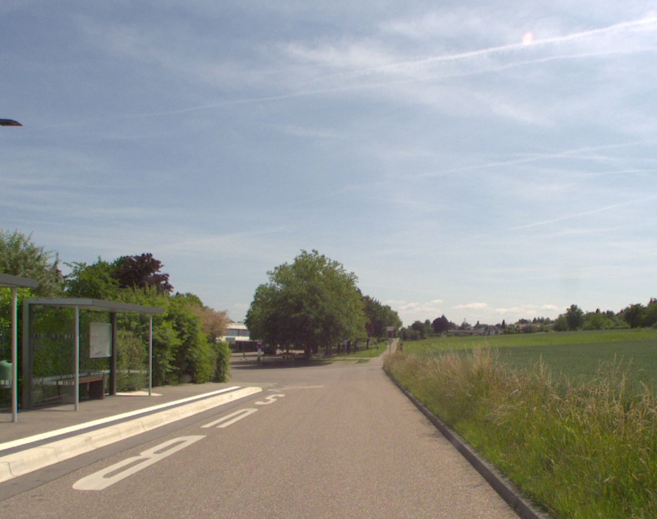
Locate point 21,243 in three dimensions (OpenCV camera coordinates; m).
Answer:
(-7.99, -0.31, 14.52)

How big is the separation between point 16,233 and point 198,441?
29.1ft

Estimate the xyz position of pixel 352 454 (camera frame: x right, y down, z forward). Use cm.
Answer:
(36, 286, 744)

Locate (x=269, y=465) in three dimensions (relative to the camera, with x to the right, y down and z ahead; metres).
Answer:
(-0.80, 2.77, 6.84)

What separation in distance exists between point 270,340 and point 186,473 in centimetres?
6363

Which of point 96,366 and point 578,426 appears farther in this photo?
point 96,366

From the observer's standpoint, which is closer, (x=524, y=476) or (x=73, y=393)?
(x=524, y=476)

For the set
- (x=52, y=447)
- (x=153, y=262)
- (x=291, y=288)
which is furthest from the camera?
(x=291, y=288)

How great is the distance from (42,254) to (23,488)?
916cm

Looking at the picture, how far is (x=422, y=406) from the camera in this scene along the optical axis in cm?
1304

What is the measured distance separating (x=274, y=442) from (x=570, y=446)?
524 cm

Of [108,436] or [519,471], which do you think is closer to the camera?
[519,471]

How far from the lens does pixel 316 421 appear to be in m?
11.3

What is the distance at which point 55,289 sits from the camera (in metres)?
13.7

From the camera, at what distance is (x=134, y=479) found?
20.3 feet

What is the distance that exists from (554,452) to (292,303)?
62.5 m

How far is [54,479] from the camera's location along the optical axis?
6.30m

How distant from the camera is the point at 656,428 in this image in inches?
145

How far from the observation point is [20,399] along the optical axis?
39.3 feet

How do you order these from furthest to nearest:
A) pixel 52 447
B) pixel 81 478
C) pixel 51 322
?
pixel 51 322, pixel 52 447, pixel 81 478

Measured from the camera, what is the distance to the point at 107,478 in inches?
245

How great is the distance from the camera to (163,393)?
16.5 metres

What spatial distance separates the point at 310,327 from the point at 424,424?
2161 inches
